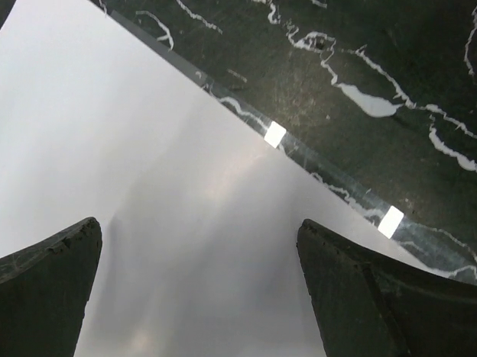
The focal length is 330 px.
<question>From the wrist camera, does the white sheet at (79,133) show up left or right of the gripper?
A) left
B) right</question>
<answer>A</answer>
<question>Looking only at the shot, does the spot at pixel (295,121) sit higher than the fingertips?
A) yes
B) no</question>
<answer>A</answer>
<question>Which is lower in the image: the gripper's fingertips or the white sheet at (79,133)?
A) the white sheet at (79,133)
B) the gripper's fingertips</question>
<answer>B</answer>
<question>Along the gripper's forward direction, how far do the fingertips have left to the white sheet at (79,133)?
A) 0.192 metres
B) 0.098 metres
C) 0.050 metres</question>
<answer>C</answer>
